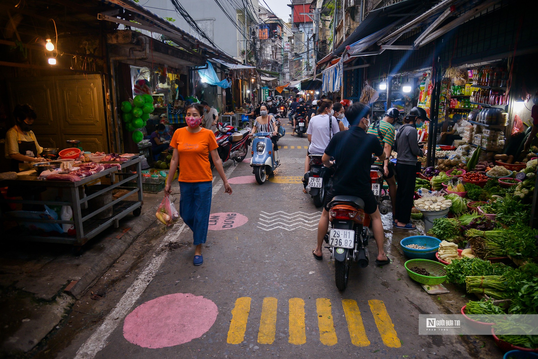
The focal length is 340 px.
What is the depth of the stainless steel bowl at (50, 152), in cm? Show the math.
Endpoints: (42, 151), (58, 151)
Actual size ≈ 28.0 cm
Size in pixels = 58 − 42 = 16 px
Depth = focal length × actual size / size in pixels = 340 × 28.0 / 16 = 595.0 cm
